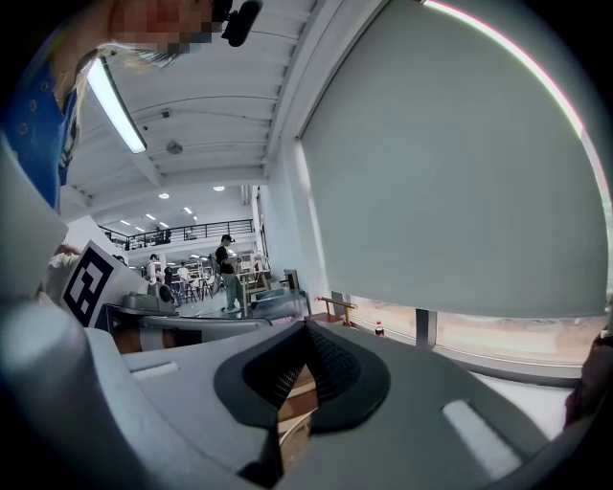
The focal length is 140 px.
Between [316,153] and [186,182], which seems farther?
[186,182]

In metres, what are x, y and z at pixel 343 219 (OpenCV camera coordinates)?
(0.280, -0.219, 1.080)

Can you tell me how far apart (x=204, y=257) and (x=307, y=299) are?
373.7cm

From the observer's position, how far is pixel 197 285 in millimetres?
3506

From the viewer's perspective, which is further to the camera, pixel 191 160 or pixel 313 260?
pixel 191 160

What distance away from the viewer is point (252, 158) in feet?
7.101

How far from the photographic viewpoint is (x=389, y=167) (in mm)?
647

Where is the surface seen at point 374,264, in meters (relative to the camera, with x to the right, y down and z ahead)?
(0.422, 0.102, 0.848)

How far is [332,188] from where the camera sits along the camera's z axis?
1136 mm

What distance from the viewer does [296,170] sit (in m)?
1.511

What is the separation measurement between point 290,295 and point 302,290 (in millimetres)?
245

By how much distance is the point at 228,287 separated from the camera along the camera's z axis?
2.583 metres

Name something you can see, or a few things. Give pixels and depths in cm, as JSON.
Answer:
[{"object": "bottle", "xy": [378, 328], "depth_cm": 78.2}]

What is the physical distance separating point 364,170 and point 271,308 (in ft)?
4.249

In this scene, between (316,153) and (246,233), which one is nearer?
(316,153)

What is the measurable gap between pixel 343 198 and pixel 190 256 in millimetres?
4488

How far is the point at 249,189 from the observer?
3.746 m

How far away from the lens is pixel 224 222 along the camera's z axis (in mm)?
3743
